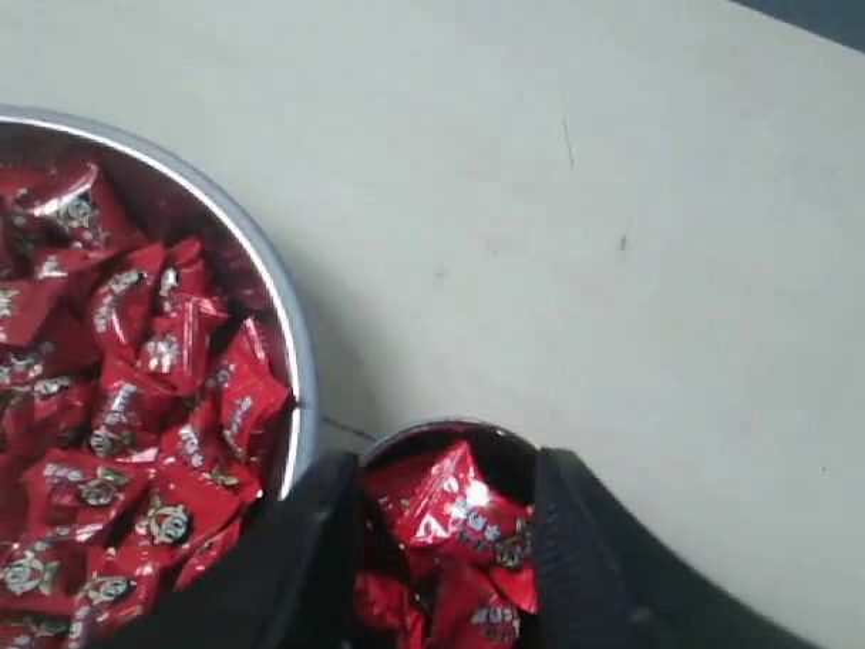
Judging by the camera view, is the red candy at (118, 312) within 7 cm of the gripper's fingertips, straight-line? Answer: no
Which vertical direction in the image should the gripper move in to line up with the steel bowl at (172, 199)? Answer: up
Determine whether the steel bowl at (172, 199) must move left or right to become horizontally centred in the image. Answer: right
